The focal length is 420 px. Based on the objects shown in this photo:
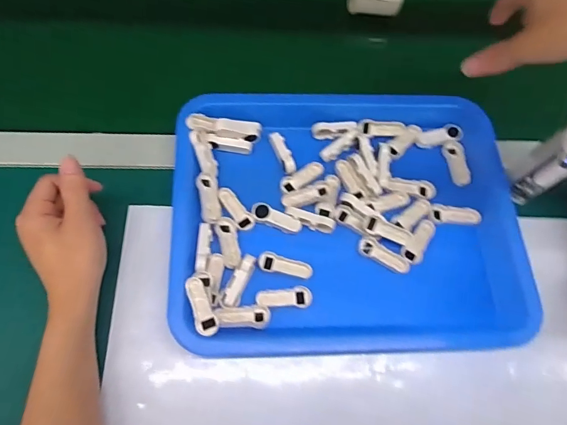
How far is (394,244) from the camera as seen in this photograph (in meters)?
0.420

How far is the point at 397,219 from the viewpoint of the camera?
431 mm

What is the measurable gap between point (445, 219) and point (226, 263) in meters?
0.231

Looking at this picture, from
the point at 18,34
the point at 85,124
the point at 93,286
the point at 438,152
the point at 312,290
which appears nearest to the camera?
the point at 93,286

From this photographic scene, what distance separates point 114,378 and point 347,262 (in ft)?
0.774

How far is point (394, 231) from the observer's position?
0.417m

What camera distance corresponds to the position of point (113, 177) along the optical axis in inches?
17.12

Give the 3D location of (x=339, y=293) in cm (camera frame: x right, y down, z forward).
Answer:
(5.3, 7.7, 39.8)

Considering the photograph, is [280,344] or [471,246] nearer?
[280,344]

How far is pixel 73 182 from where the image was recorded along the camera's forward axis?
1.101 ft

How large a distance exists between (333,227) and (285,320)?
10.2 cm

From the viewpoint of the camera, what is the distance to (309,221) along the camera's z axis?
41.2 cm

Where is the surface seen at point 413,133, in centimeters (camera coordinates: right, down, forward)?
(14.3, -8.7, 47.1)

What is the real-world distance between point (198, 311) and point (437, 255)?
0.235m

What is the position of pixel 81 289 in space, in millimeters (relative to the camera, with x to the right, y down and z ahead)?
(-165, 63, 333)

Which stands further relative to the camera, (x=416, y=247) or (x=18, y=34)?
(x=18, y=34)

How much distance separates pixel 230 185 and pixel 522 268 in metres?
0.287

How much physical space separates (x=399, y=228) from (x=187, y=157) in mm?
222

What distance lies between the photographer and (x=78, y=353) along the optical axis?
1.069ft

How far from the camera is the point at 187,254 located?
0.379m

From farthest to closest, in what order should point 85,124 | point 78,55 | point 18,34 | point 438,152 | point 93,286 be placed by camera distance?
point 85,124 → point 78,55 → point 18,34 → point 438,152 → point 93,286

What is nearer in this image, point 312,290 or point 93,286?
point 93,286

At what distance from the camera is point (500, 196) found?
0.432m
